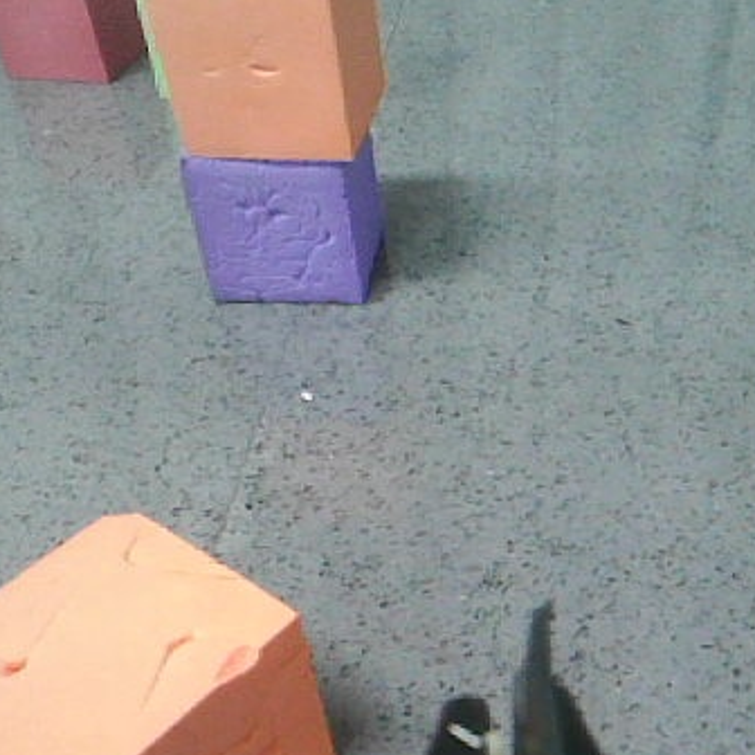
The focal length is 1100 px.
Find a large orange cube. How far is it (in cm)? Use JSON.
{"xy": [268, 46], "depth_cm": 35.6}
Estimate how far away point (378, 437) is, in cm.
36.8
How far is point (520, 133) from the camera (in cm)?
52.5
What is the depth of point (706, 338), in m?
0.40
